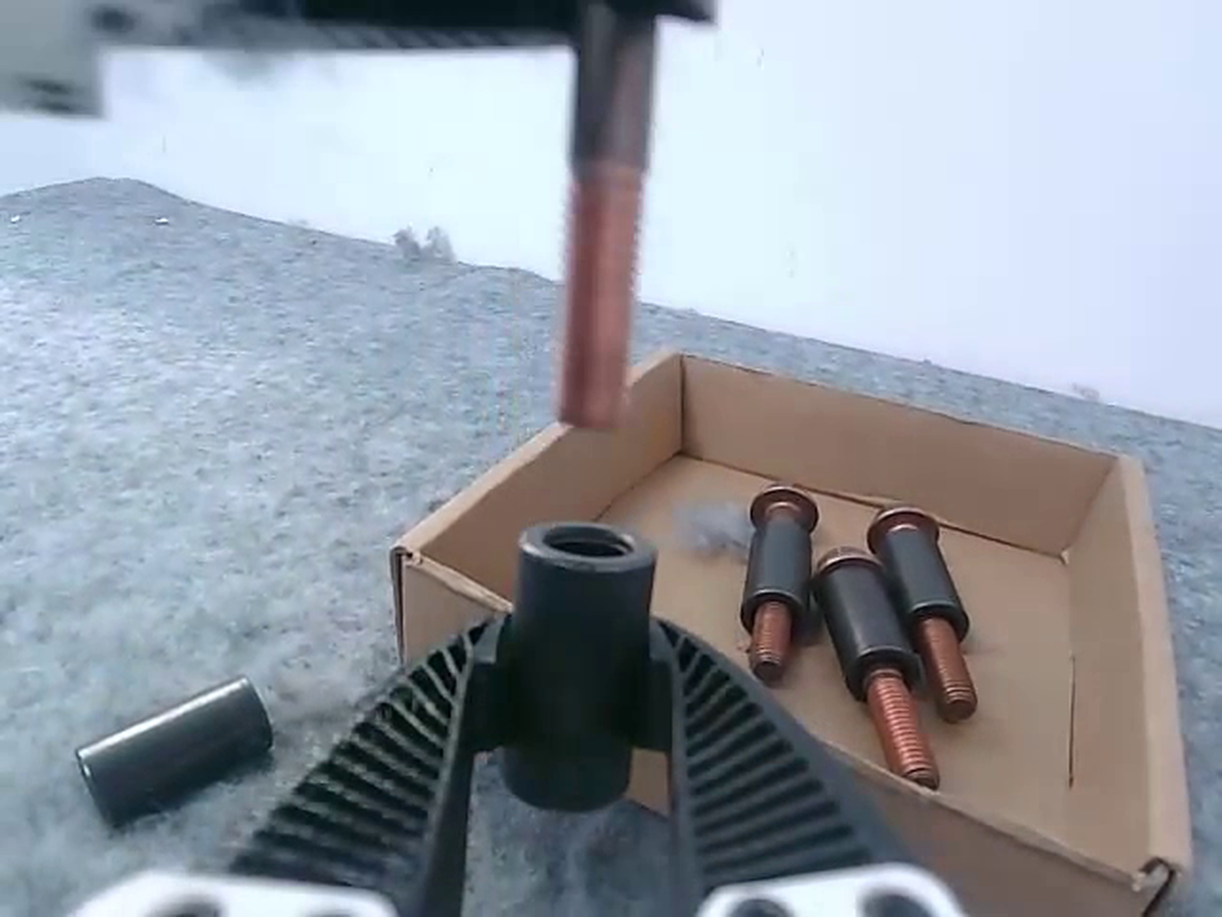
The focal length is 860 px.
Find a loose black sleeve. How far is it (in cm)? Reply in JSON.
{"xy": [178, 751], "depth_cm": 18.7}
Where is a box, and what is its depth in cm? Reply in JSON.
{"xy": [898, 449], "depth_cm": 28.4}
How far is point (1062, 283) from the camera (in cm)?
38.3
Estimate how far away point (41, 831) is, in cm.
18.3
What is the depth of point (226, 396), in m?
0.364
